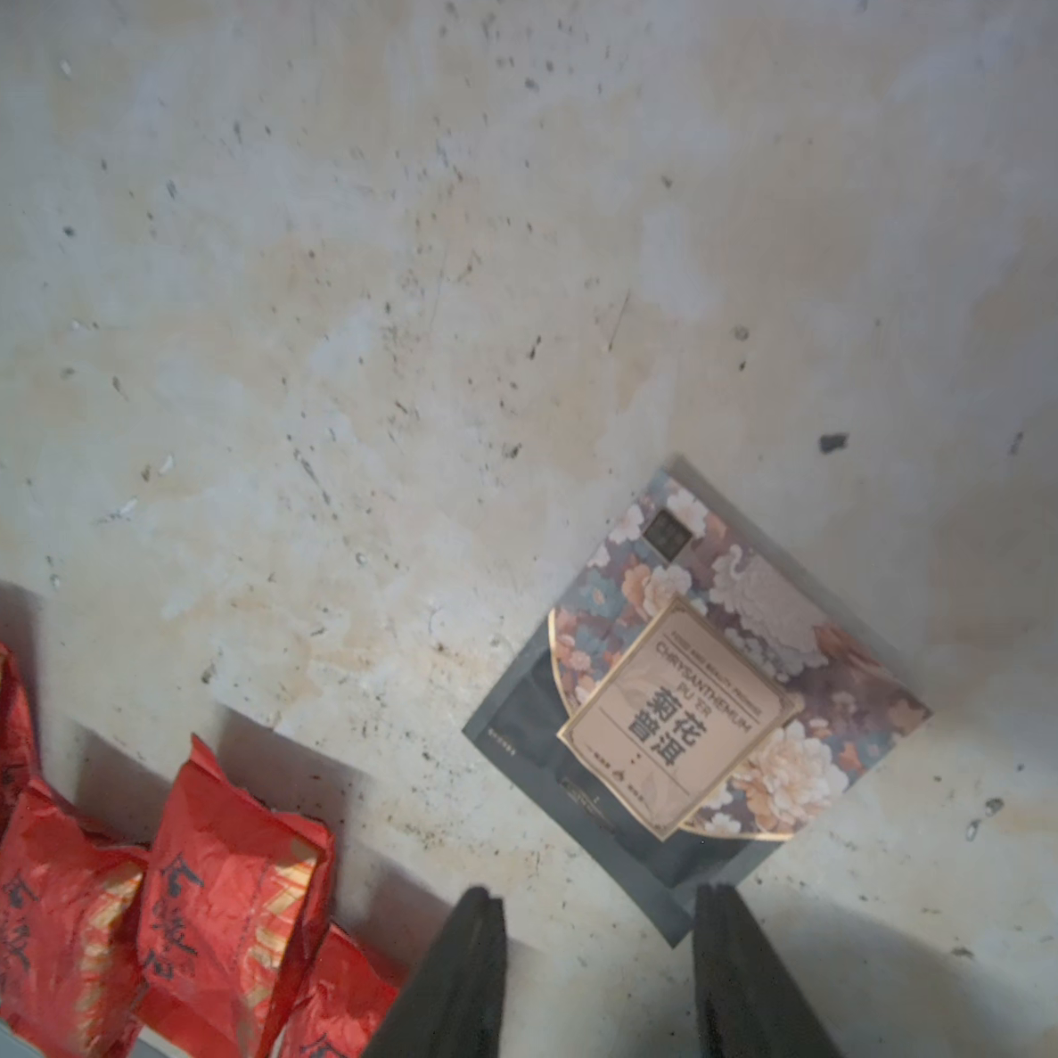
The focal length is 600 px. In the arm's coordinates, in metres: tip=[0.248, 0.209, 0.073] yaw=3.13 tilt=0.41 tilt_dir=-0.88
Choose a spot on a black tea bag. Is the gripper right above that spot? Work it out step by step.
Black tea bag: at (693, 701)
Where the gripper would land: (668, 734)
Offset right in the image ≈ 0.006 m
Offset up in the image ≈ 0.009 m
Image right, in the arm's axes = (cos(yaw), sin(yaw)) = (cos(3.13), sin(3.13)) = (-1.000, 0.012)
Image up, in the arm's axes = (-sin(yaw), cos(yaw)) = (-0.012, -1.000)
Move = offset right × image right + offset up × image up = 0.006 × (-1.000, 0.012) + 0.009 × (-0.012, -1.000) = (-0.006, -0.009) m
Goal = tip + move = (0.248, 0.209) + (-0.006, -0.009) = (0.242, 0.200) m
Distance to move = √((-0.006)² + (-0.009)²) = 0.011 m
Lined up (within 0.02 m)? 0.011 < 0.02, so yes
